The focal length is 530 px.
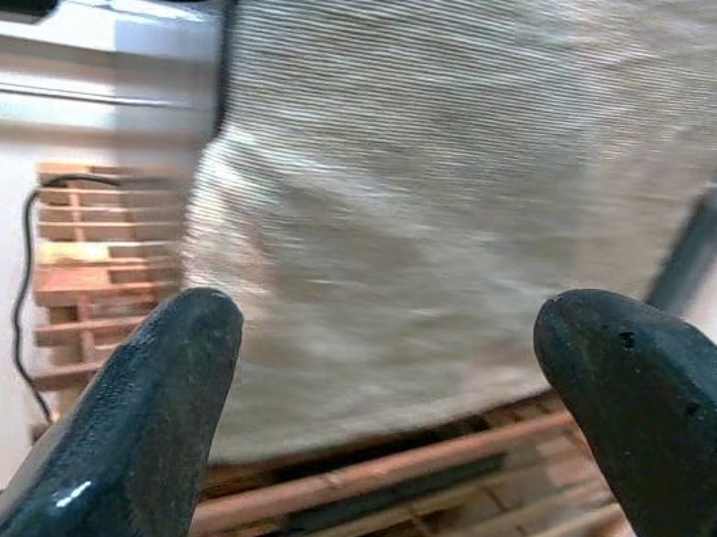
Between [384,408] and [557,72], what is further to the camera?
[384,408]

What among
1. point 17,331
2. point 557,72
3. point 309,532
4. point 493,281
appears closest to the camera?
point 557,72

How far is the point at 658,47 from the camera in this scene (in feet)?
0.86

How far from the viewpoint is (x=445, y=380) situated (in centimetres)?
31.2

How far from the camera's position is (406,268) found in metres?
0.26

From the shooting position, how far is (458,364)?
1.017ft

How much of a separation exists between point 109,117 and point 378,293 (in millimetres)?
482

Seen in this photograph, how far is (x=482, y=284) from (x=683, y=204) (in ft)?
0.54

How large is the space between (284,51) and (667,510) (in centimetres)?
17.8

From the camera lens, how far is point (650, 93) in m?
0.28

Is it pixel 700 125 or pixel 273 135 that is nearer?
pixel 273 135

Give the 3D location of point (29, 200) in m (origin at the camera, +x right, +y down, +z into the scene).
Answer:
(-0.379, -0.079, 0.604)

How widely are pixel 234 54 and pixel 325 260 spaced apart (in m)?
0.09

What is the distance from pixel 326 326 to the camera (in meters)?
0.25

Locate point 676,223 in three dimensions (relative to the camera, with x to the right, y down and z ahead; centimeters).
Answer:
(21.2, -3.0, 35.8)

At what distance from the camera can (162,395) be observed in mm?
65

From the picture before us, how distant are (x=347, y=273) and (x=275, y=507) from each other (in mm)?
138

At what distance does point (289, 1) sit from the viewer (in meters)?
0.18

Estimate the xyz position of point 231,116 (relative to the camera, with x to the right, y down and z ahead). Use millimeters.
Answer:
(-48, -57, 199)

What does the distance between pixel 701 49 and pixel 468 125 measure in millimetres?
147

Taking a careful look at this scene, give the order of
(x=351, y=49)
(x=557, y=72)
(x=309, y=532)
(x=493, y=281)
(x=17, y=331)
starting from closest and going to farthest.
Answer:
(x=351, y=49) → (x=557, y=72) → (x=493, y=281) → (x=309, y=532) → (x=17, y=331)

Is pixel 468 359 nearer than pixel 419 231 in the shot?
No

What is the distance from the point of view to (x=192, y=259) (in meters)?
0.21
